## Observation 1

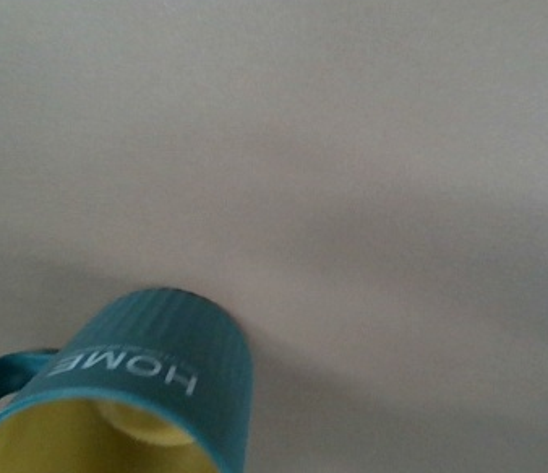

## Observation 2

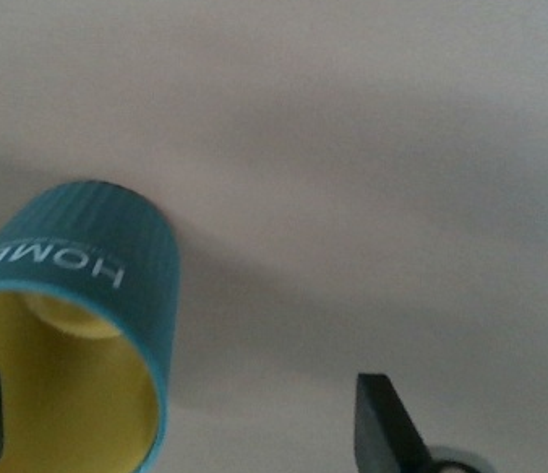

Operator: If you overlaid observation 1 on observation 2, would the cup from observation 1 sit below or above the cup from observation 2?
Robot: below
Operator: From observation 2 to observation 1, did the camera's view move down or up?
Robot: up
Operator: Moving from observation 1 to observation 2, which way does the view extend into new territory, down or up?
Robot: down
